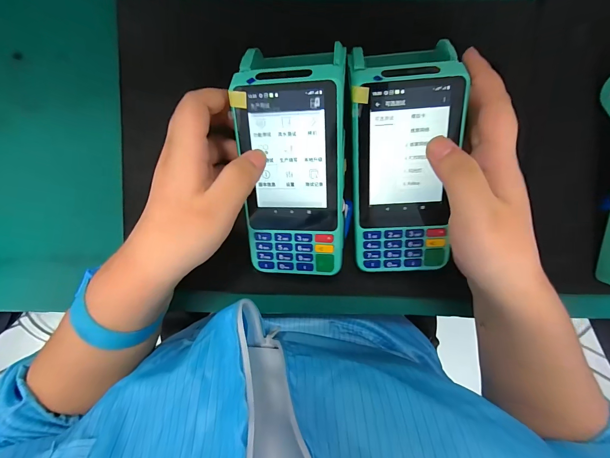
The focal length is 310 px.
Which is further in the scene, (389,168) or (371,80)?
(389,168)

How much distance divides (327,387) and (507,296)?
0.123 metres

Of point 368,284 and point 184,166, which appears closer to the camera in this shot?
point 184,166

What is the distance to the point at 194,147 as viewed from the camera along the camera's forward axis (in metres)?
0.186

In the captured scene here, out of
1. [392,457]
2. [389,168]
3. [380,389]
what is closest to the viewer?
[392,457]

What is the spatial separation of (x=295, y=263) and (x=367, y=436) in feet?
0.400

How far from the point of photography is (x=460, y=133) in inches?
8.14

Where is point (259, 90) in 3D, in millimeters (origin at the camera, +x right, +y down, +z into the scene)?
(-29, -90, 198)

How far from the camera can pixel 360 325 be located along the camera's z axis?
32.4 cm

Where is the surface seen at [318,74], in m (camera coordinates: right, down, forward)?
(0.009, -0.096, 0.191)

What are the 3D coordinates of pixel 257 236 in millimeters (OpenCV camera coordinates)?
(-37, 6, 240)

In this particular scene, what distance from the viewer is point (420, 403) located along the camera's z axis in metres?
0.169

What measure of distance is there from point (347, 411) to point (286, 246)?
4.63 inches

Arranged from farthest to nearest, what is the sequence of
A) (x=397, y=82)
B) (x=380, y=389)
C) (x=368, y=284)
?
(x=368, y=284)
(x=397, y=82)
(x=380, y=389)

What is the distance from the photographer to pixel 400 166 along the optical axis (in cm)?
21.8

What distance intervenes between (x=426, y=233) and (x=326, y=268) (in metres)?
0.080

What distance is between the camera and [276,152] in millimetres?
213

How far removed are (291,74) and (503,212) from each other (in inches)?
5.91

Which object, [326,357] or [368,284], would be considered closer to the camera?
[326,357]

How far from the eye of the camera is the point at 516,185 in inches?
6.87

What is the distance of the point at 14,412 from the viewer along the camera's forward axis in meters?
0.214

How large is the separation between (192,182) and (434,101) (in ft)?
0.533

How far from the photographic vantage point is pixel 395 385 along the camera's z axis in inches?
7.06
